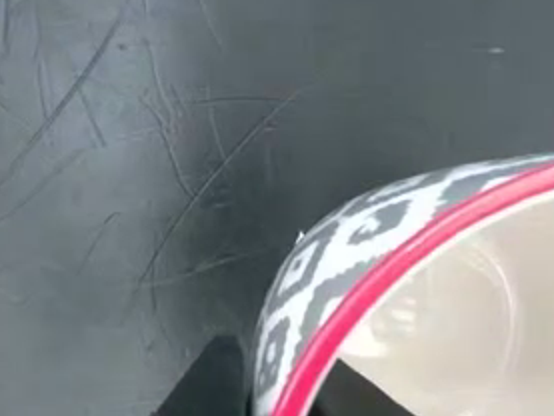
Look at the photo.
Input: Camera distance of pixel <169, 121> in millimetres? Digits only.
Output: 158
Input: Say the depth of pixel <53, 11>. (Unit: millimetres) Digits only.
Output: 153
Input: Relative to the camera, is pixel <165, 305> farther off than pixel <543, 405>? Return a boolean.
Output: True
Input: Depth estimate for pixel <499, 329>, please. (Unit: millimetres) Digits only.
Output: 150
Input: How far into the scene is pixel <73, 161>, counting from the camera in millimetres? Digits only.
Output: 157
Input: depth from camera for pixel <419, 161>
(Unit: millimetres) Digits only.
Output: 165
